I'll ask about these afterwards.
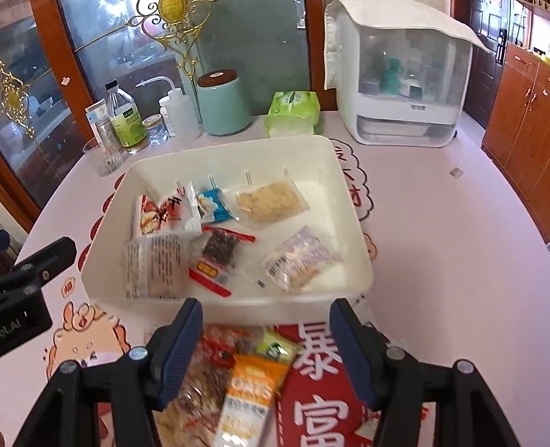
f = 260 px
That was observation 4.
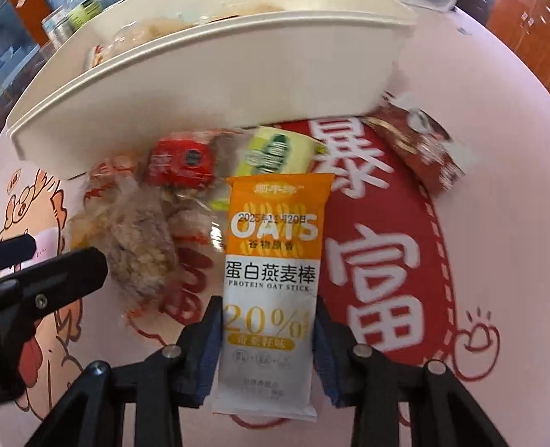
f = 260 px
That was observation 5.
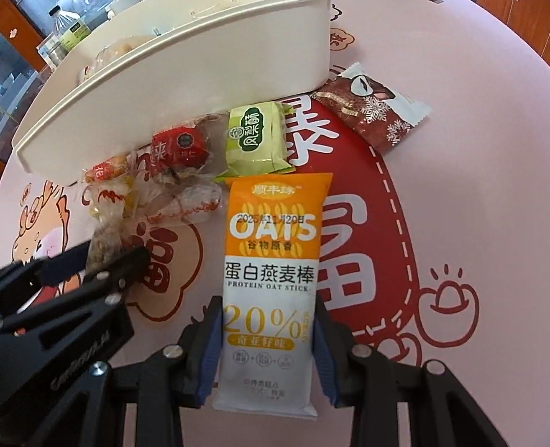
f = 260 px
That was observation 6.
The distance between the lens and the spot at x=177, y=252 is 6.0 in.
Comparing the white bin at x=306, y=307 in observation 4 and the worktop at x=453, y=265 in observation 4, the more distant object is the worktop.
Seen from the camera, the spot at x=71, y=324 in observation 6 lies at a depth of 2.7 in.
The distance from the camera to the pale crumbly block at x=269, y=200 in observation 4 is 13.8 in.
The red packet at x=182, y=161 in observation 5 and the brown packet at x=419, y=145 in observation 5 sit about 5.7 in from each other.
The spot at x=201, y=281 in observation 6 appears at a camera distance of 5.6 in.
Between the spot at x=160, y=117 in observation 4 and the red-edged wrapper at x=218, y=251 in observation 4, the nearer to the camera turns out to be the red-edged wrapper at x=218, y=251 in observation 4.
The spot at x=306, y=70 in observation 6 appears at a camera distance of 6.2 in.
